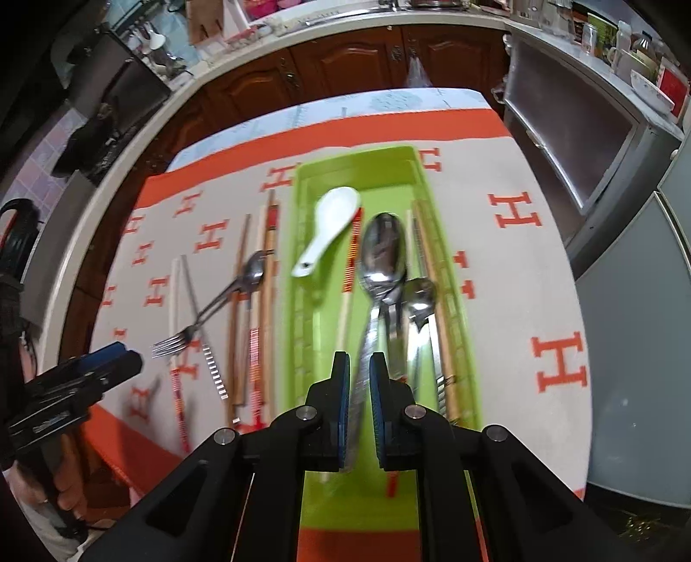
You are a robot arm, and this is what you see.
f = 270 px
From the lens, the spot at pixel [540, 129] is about 51.2 centimeters away.
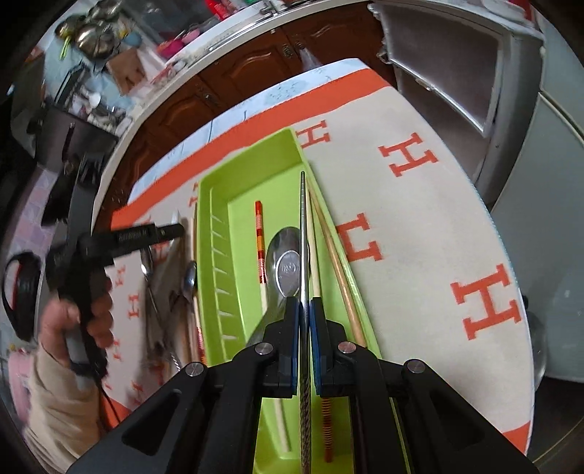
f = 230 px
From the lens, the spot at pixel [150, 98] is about 78.7 centimeters away.
